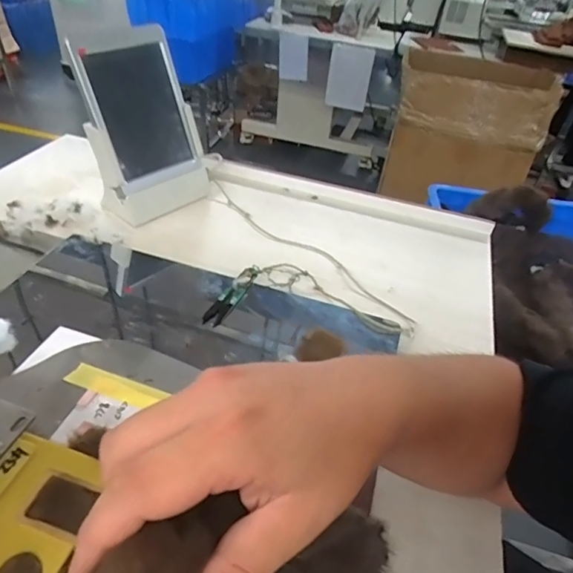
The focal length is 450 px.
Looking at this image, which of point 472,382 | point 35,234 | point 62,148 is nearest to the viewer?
point 472,382

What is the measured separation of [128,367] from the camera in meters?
0.463

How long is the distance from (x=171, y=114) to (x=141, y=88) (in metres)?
0.059

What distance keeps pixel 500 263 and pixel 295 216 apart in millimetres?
367

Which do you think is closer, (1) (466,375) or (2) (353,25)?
(1) (466,375)

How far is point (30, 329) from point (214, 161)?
443 millimetres

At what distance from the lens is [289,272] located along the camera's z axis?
60.4 centimetres

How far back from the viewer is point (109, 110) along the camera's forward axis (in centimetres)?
61.4

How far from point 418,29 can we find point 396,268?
7.317 feet

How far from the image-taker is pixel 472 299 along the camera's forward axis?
63.2 centimetres

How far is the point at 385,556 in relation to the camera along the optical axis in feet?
1.120

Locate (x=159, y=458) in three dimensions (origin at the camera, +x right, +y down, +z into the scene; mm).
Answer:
(-47, 64, 169)

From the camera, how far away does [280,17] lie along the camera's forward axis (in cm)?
229.2

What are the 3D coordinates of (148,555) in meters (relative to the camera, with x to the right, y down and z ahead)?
(-0.050, 0.098, 0.165)

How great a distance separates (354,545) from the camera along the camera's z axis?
0.342 meters

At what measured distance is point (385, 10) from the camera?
235.0cm

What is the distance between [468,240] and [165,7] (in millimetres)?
2076

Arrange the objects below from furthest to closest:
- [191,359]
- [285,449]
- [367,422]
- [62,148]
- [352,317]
[62,148], [352,317], [191,359], [367,422], [285,449]

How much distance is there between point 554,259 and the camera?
2.536 ft

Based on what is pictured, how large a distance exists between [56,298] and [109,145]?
0.232 metres

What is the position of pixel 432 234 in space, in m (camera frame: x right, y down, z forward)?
(0.234, -0.083, 0.729)

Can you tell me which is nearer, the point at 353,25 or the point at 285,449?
the point at 285,449

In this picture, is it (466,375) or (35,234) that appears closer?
(466,375)
